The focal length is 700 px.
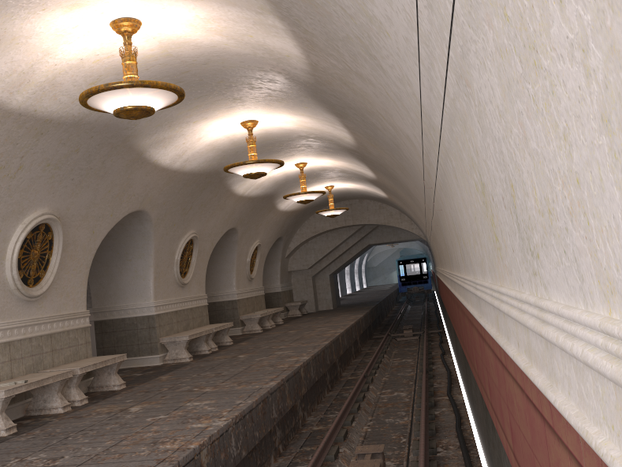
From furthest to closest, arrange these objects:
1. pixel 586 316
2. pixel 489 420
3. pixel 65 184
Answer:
pixel 65 184 → pixel 489 420 → pixel 586 316

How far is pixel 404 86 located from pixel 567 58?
3.30 m

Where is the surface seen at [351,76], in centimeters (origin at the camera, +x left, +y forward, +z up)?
(-37, 626, 141)

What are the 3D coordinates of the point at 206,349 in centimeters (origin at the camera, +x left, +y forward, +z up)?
(220, 1474, -244)

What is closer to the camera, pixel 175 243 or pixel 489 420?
pixel 489 420

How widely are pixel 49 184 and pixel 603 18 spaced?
9.05 m

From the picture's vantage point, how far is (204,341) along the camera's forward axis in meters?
14.8

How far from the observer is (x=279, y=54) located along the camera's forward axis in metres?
7.29

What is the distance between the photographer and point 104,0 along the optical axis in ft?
20.3

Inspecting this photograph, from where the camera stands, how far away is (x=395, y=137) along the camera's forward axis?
7482 mm

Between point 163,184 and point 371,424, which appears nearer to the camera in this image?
point 371,424

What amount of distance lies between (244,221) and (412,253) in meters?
46.7

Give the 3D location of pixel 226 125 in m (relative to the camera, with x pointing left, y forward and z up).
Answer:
(1.39, 11.44, 1.77)

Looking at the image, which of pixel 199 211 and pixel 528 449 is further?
pixel 199 211

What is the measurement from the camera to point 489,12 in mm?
1514

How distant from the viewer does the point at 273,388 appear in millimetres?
9133

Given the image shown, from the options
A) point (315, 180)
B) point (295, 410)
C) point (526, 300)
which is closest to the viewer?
point (526, 300)

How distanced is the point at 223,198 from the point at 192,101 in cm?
614

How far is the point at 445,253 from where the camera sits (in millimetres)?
9466

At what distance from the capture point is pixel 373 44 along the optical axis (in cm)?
427

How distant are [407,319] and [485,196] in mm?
31260

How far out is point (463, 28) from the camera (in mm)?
1859

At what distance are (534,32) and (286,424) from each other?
31.8 feet
